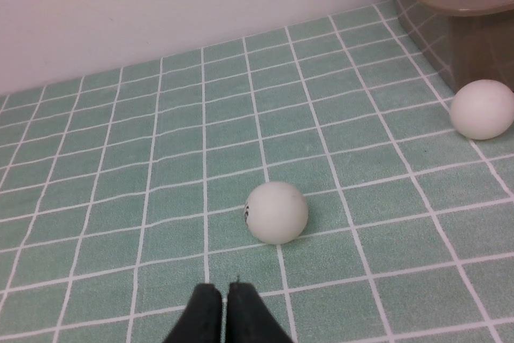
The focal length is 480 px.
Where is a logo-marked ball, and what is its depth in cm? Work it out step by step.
Pixel: (275, 212)
Edges: (244, 212), (308, 212)
Size in pixels = 308 − 244 = 64 px
True size ≈ 4.0 cm
Distance from the camera = focal length × true size ÷ size in pixels = 480 × 4.0 ÷ 64 = 30.0 cm
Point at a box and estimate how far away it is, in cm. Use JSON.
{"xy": [483, 58], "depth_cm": 32.9}
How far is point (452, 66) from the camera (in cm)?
35.5
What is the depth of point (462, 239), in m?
0.278
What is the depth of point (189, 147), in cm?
40.6
